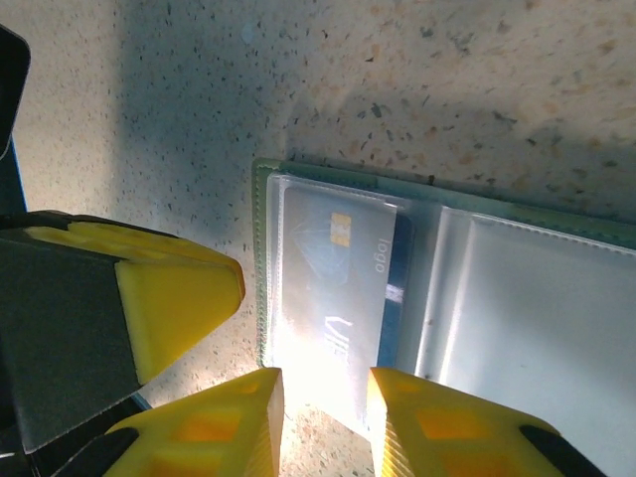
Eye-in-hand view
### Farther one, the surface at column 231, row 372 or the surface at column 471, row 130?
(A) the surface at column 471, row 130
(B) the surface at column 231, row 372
(B) the surface at column 231, row 372

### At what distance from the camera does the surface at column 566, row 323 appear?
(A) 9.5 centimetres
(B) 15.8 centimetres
(A) 9.5 centimetres

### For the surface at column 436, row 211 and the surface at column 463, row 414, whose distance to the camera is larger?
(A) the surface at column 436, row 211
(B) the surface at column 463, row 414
(A) the surface at column 436, row 211

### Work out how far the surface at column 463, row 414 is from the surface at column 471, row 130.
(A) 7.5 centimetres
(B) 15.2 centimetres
(A) 7.5 centimetres

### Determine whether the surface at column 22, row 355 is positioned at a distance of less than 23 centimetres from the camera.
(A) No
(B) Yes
(B) Yes

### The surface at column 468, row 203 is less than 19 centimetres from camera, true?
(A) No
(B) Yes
(B) Yes

